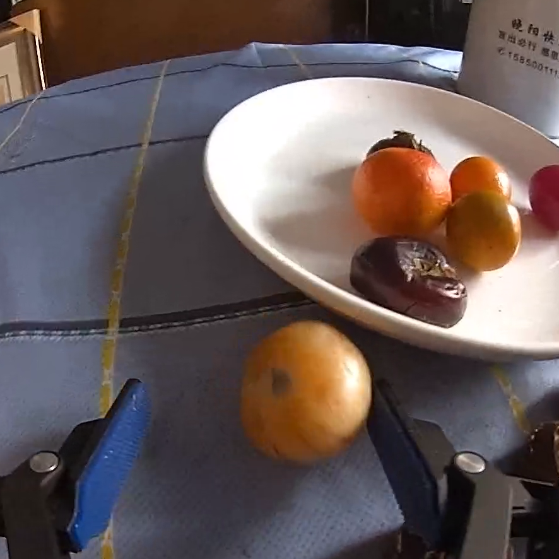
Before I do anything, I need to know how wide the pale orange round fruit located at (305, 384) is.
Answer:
It's about 0.035 metres across.
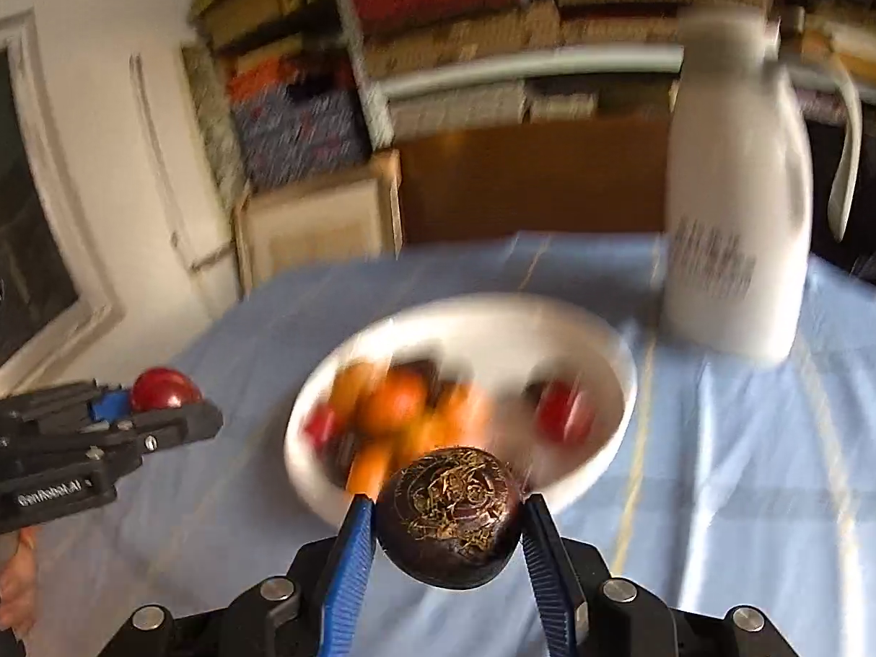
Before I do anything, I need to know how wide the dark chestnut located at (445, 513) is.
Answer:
It's about 0.038 metres across.
